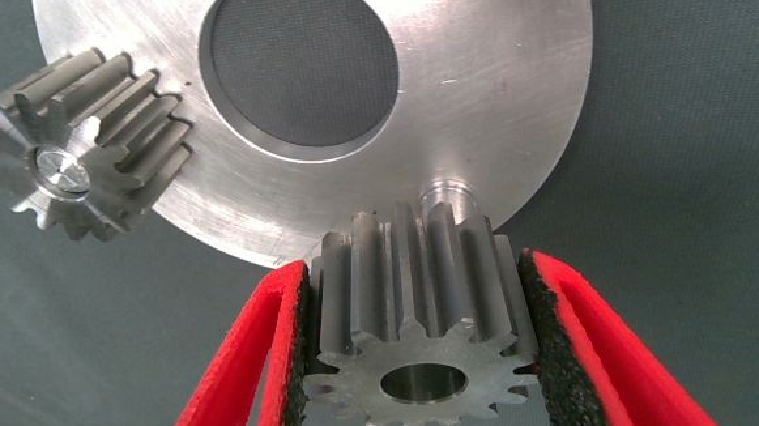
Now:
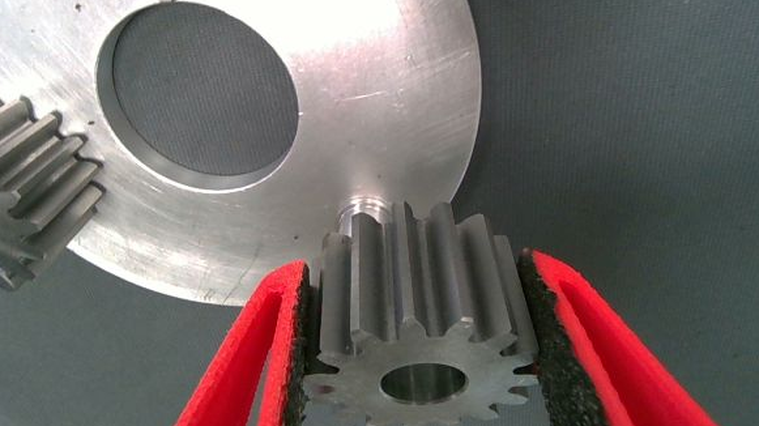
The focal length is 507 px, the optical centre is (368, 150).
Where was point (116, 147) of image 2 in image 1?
[209, 109]
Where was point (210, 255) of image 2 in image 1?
[286, 223]
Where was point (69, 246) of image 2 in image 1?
[148, 202]
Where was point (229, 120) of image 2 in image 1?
[323, 92]
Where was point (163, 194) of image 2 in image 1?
[248, 159]
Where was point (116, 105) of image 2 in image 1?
[211, 68]
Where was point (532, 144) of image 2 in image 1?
[623, 141]
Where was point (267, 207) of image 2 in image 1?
[350, 181]
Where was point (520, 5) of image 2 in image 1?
[639, 1]
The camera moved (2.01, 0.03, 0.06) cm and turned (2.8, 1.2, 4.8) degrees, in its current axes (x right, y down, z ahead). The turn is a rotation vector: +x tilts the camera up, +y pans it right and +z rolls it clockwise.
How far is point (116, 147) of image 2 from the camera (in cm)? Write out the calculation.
Match in image 1: (209, 109)
Lens distortion: small
Without the rotation = (209, 109) rotated by (-2.8, -1.2, -4.8) degrees = (196, 148)
Shift in x = 196 - 116 = 80 px
Pixels from centre = 196 - 368 = -172 px
Depth = (focal length × move right - pixels from centre × move ahead) / shift = (507 × 2.01 - (-172) × 0.06) / 80 = (1019.07 - (-10.32)) / 80 = 1029.39 / 80 = 12.9 cm
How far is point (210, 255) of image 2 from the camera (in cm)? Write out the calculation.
Match in image 1: (286, 223)
Lens distortion: small
Without the rotation = (286, 223) rotated by (-2.8, -1.2, -4.8) degrees = (282, 256)
Shift in x = 282 - 210 = 72 px
Pixels from centre = 282 - 368 = -86 px
Depth = (focal length × move right - pixels from centre × move ahead) / shift = (507 × 2.01 - (-86) × 0.06) / 72 = (1019.07 - (-5.16)) / 72 = 1024.23 / 72 = 14.2 cm
